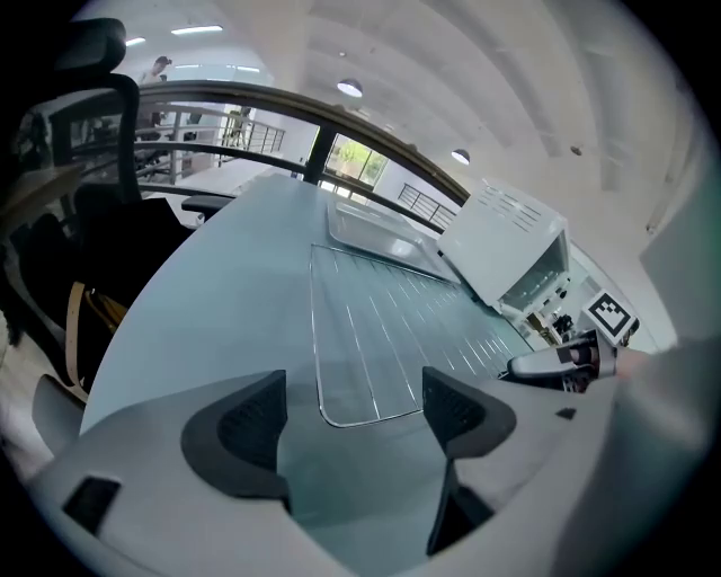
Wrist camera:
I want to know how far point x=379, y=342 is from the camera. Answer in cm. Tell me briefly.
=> 16.6 cm or so.
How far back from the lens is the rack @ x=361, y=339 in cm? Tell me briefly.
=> Depth: 15.8 cm.
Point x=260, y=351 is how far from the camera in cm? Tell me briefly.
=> I'd say 11.0 cm.
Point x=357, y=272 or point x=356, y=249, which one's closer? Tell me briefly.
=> Looks like point x=357, y=272.
